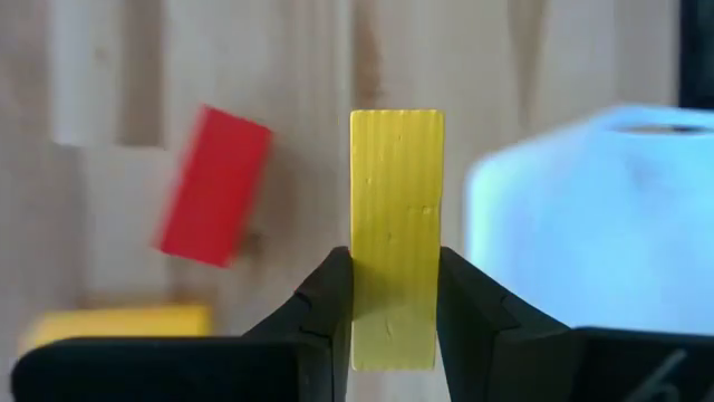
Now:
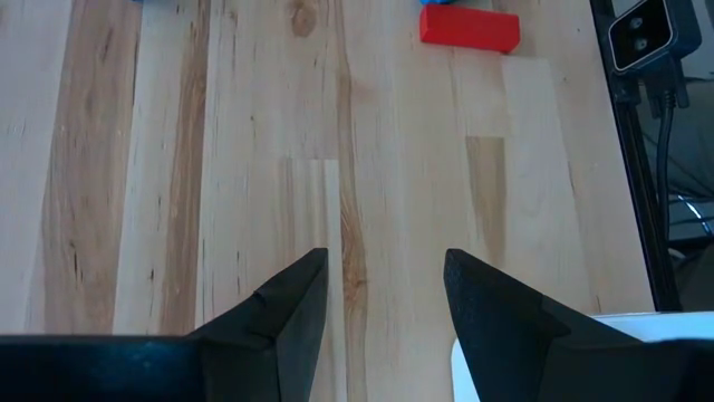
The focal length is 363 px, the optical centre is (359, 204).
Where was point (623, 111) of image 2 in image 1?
out of view
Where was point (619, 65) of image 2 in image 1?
out of view
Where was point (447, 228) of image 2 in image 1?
[464, 41]
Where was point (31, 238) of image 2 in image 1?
out of view
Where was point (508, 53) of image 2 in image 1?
out of view
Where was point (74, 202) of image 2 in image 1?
out of view
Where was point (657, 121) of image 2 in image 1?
out of view
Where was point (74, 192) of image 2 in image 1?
out of view
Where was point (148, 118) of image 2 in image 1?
out of view
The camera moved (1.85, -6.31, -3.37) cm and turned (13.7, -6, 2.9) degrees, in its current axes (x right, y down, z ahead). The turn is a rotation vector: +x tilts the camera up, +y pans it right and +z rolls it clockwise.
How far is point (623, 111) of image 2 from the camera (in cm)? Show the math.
Match in image 1: out of view, so can't triangulate
Depth by eye ~ 29.5 cm
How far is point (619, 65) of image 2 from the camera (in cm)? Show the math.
Match in image 1: out of view, so can't triangulate
Depth by eye ~ 28.8 cm
